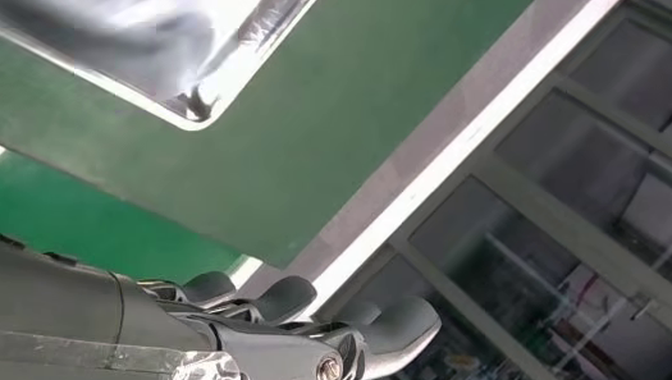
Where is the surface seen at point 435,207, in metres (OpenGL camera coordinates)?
(0.454, -0.082, -2.609)

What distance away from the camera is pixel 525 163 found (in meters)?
2.56

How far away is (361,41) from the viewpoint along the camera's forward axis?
0.53 meters

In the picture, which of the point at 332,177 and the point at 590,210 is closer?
the point at 332,177

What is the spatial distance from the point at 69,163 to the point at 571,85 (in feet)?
8.40

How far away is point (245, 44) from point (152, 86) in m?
0.06

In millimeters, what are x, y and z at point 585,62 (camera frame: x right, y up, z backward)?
(1141, 591, -2625)

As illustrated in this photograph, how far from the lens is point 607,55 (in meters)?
2.60

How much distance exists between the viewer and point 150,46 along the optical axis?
27.2cm

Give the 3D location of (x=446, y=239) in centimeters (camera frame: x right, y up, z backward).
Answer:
(49.0, -22.5, -255.6)

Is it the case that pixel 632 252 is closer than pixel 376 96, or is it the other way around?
pixel 376 96

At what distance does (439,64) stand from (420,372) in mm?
2007

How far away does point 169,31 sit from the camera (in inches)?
10.86

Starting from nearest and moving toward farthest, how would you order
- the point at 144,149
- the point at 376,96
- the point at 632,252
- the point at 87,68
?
the point at 87,68
the point at 144,149
the point at 376,96
the point at 632,252

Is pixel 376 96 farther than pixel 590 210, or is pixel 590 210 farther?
pixel 590 210

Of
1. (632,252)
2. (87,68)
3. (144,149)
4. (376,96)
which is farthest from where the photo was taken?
(632,252)

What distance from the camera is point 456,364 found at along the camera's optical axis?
2390 millimetres

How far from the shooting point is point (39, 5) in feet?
0.72

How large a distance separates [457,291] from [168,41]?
7.635 ft

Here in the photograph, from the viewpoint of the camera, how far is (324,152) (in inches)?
23.94

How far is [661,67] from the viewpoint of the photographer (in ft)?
8.31

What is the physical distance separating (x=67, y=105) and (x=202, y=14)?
0.14 metres

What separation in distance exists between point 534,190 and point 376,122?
2.04m
